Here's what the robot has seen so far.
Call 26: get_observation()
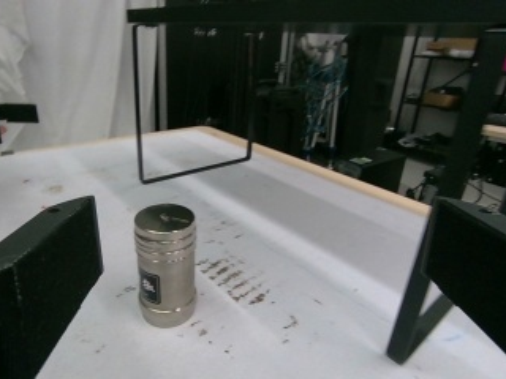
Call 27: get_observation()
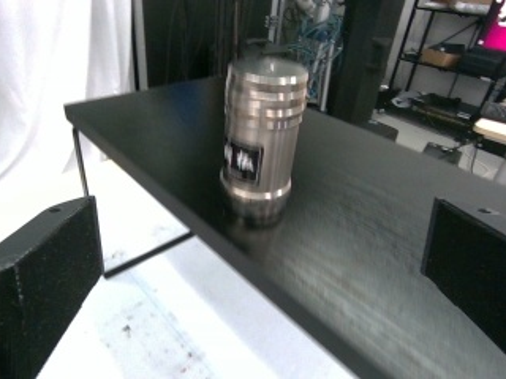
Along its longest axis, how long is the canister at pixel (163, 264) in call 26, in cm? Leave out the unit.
8.7
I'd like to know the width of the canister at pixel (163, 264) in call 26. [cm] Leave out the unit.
3.6
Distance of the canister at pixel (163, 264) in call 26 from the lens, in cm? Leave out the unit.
22.0
